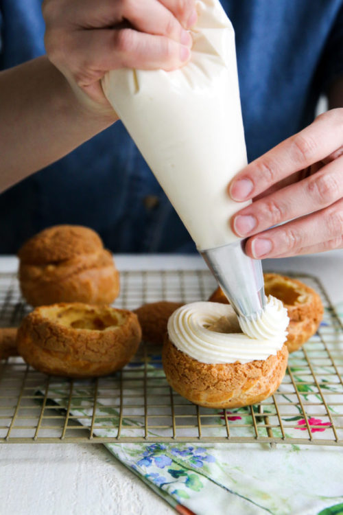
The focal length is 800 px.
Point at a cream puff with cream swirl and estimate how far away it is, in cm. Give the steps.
Pixel: (225, 353)
Endpoints: (162, 356), (287, 352)
Size in pixels = √((287 − 162)² + (356 − 352)²) = 125 px
True size ≈ 7.3 cm
Depth = focal length × true size / size in pixels = 800 × 7.3 / 125 = 46.7 cm
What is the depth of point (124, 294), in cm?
64.2
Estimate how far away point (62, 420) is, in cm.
47.2
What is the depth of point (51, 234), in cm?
62.4
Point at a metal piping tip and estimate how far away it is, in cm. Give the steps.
Pixel: (238, 277)
Endpoints: (219, 246), (259, 315)
Size in pixels = √((259 − 219)² + (315 − 246)²) = 80 px
True size ≈ 4.4 cm
Depth = focal length × true size / size in pixels = 800 × 4.4 / 80 = 44.0 cm
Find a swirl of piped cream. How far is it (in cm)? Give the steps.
Pixel: (228, 342)
Endpoints: (169, 332), (285, 333)
Size in pixels = √((285 − 169)² + (333 − 332)²) = 116 px
True size ≈ 6.9 cm
Depth = focal length × true size / size in pixels = 800 × 6.9 / 116 = 47.6 cm
